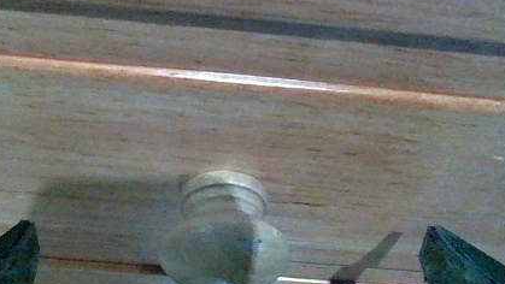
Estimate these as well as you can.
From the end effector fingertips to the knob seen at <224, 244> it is 1.4cm.
